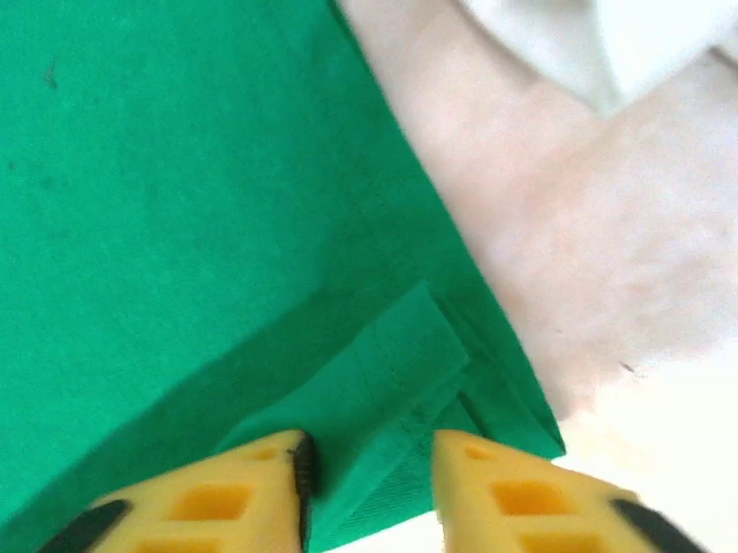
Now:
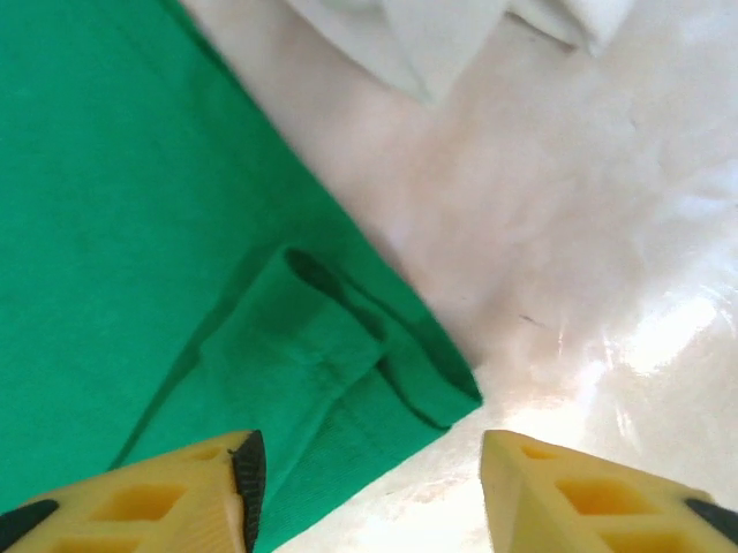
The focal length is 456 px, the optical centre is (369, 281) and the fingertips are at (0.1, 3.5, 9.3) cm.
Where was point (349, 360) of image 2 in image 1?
[428, 378]
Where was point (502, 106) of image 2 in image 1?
[654, 130]
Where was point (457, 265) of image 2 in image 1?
[560, 295]
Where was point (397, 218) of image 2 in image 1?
[503, 232]
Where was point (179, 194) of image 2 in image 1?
[269, 160]
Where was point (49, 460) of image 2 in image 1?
[65, 412]
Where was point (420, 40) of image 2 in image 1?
[626, 33]
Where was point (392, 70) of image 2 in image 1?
[562, 65]
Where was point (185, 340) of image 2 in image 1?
[236, 317]
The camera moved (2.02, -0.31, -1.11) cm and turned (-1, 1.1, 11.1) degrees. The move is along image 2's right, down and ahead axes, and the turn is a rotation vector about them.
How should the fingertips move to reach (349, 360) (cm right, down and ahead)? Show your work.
In image 1: (428, 378)
Lens distortion: small
With the camera's turn undone = (428, 378) rotated by (1, -1.1, -11.1) degrees = (436, 357)
Parallax in x = 436 − 349 = 87 px
Pixels from centre = 436 − 369 = 67 px
Depth = (focal length × move right − pixels from centre × move ahead) / parallax = (456 × 2.02 − 67 × (-1.11)) / 87 = (921.12 − (-74.37)) / 87 = 995.49 / 87 = 11.4 cm
Right of the camera = (x − centre x) × depth / focal length = (349 − 369) × 11.4 / 456 = -0.5 cm
Down from the camera = (y − centre y) × depth / focal length = (360 − 281) × 11.4 / 456 = 2.0 cm
From the fingertips = (right, down, depth) − fingertips = (-0.5, 2.0, 11.4) − (0.1, 3.5, 9.3) = (-0.6, -1.5, 2.1) cm
Between the fingers? no
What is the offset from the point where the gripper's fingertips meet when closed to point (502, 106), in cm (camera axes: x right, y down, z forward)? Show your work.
In image 1: (654, 130)
Lens distortion: small
With the camera's turn undone = (654, 130) rotated by (1, -1.1, -11.1) degrees = (609, 72)
Parallax in x = 609 − 502 = 107 px
Pixels from centre = 609 − 369 = 240 px
Depth = (focal length × move right − pixels from centre × move ahead) / parallax = (456 × 2.02 − 240 × (-1.11)) / 107 = (921.12 − (-266.4)) / 107 = 1187.52 / 107 = 11.1 cm
Right of the camera = (x − centre x) × depth / focal length = (502 − 369) × 11.1 / 456 = 3.2 cm
Down from the camera = (y − centre y) × depth / focal length = (106 − 281) × 11.1 / 456 = -4.3 cm
From the fingertips = (right, down, depth) − fingertips = (3.2, -4.3, 11.1) − (0.1, 3.5, 9.3) = (3.1, -7.8, 1.8) cm
Between the fingers? no
